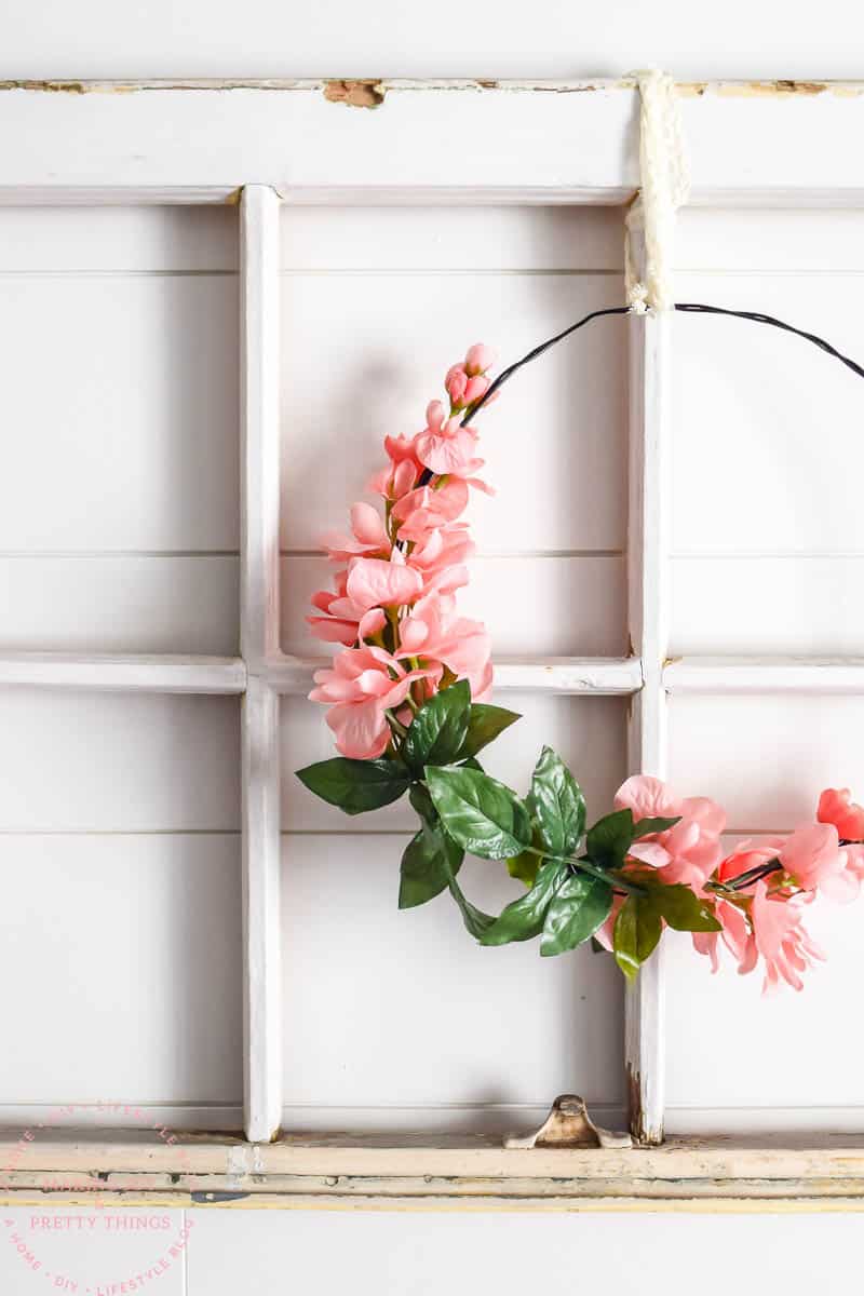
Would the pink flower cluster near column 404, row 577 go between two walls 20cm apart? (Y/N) Y
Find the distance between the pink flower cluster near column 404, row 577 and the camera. roughly 70cm
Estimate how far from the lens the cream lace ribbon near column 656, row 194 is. roughly 75cm
